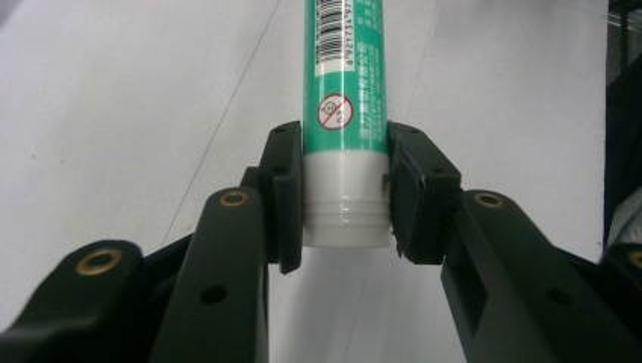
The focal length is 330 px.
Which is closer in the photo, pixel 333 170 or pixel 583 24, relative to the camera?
pixel 333 170

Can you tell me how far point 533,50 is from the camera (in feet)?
0.646

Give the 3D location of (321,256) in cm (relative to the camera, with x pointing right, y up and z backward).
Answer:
(0.0, -3.4, -15.1)

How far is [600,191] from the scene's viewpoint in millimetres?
169

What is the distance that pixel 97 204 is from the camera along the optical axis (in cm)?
15.2

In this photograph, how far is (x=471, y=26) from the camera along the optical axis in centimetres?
19.9

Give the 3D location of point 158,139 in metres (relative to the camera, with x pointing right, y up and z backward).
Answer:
(-0.081, 0.021, -0.163)

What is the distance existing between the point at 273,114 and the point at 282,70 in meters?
0.028

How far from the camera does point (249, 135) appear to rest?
0.167m

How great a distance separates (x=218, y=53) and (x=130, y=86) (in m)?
0.049

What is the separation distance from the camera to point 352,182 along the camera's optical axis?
8.4 cm

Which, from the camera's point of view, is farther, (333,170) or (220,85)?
(220,85)

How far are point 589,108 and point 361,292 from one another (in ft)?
0.552

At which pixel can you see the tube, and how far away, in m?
(345,114), 0.086 m

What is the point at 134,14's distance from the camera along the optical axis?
0.611ft

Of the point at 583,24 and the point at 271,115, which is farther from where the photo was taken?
the point at 583,24

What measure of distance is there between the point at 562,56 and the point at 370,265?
0.174 metres

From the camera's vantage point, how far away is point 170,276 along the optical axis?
69 mm
